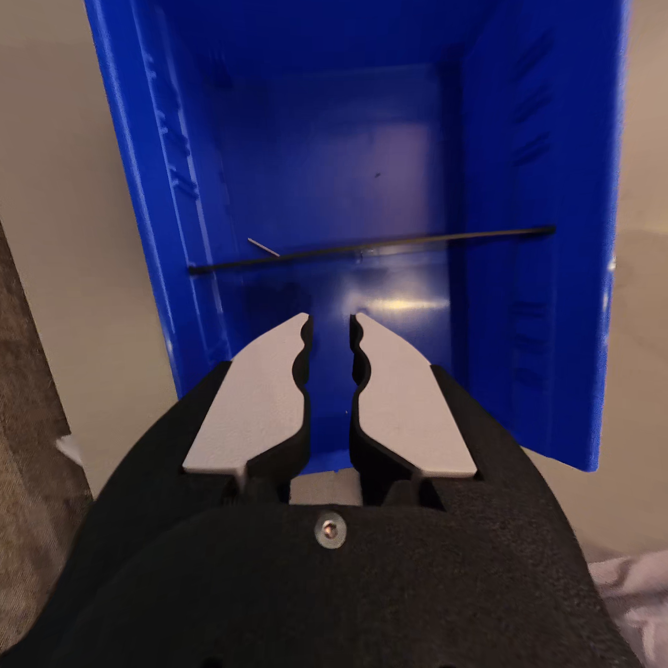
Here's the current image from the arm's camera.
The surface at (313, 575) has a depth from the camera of 4.4 centimeters.
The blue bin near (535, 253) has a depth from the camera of 17.0 centimeters.
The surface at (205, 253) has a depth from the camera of 16.5 centimeters.
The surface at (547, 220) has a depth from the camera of 16.0 centimeters.
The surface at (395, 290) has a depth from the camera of 23.2 centimeters.
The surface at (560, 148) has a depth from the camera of 14.7 centimeters.
